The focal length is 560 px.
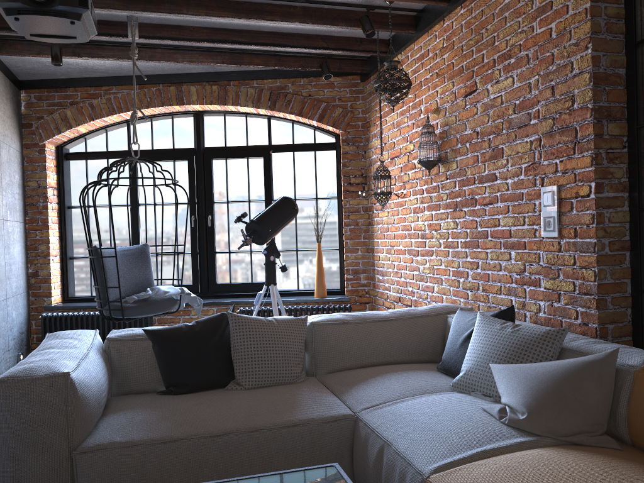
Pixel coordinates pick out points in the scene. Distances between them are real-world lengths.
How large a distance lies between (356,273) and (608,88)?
3.16 metres

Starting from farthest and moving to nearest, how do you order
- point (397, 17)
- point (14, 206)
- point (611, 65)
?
1. point (14, 206)
2. point (397, 17)
3. point (611, 65)

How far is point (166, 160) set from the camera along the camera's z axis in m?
5.69

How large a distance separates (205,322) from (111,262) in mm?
1580

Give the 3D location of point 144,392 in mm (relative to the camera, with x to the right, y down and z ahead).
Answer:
(-884, 734, 2784)

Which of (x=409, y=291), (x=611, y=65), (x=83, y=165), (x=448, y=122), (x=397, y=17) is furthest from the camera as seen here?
(x=83, y=165)

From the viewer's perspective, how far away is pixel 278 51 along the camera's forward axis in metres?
4.82

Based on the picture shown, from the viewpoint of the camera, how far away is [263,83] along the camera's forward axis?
538cm

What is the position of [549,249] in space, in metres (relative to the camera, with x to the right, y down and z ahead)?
(1.16, 0.02, 2.84)

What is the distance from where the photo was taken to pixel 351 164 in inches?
211

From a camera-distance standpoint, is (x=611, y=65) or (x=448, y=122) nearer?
(x=611, y=65)

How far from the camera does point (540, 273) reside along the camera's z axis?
2925 mm

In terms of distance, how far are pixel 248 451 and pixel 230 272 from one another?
11.8 feet

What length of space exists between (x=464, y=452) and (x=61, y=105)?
5133mm

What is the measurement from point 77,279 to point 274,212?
39747 millimetres

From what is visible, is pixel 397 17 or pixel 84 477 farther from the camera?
pixel 397 17

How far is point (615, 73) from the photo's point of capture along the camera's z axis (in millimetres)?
2559

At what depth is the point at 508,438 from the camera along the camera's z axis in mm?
1896

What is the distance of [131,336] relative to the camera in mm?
2830

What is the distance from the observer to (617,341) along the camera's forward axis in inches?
101

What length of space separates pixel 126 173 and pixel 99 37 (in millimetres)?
39677

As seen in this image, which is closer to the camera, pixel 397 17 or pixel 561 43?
pixel 561 43

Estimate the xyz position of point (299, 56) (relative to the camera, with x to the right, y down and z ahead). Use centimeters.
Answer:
(-20, -167, 495)
